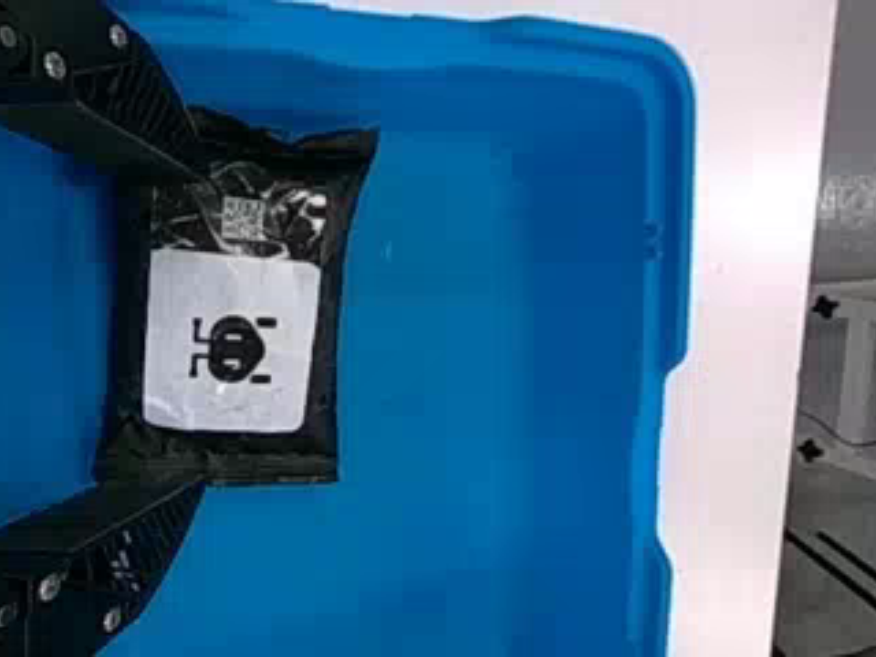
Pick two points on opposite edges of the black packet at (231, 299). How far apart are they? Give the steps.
True size ≈ 12.2 cm
Opposite edges: (209, 480), (252, 129)
Apparent size = √((252 - 209)² + (480 - 129)²) = 354 px
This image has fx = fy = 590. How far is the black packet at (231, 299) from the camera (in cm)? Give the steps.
Distance = focal length · true size / apparent size = 590 · 12.2 / 354 = 20.3 cm
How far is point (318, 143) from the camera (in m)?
0.205
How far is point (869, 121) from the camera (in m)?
1.545
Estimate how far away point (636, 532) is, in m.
0.247
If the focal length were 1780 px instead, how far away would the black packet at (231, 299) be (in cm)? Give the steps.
Distance = focal length · true size / apparent size = 1780 · 12.2 / 354 = 61.3 cm
